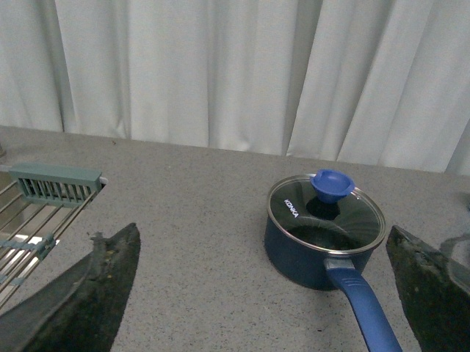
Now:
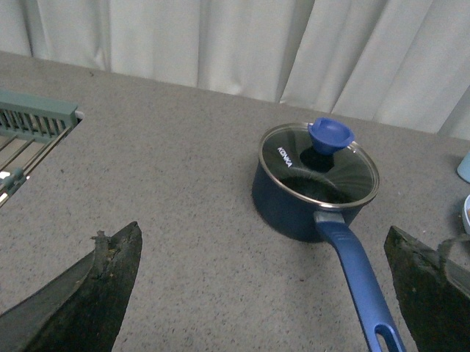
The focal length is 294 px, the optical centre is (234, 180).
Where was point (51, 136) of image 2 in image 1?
[77, 201]
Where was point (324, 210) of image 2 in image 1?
[334, 257]
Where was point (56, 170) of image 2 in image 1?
[82, 233]
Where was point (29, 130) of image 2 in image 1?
[58, 197]
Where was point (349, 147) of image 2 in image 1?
[353, 193]
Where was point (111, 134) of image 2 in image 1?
[132, 196]
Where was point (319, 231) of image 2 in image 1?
[330, 278]
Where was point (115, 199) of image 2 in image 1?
hidden
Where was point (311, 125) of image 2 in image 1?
[313, 176]
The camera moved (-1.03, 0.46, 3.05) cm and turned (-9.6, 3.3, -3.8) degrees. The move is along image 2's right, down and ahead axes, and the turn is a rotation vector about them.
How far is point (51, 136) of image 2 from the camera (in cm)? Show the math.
In image 1: (77, 201)
Lens distortion: small
Corrected for the turn = (77, 201) rotated by (9.6, -3.3, 3.8) degrees = (54, 140)
Shift in y = 140 - 136 = 4 px, too small to triangulate
Depth ~ 57.7 cm
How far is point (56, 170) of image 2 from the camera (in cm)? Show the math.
In image 1: (82, 233)
Lens distortion: small
Corrected for the turn = (82, 233) rotated by (9.6, -3.3, 3.8) degrees = (60, 173)
Shift in x = 60 - 56 = 4 px, too small to triangulate
Depth ~ 43.6 cm
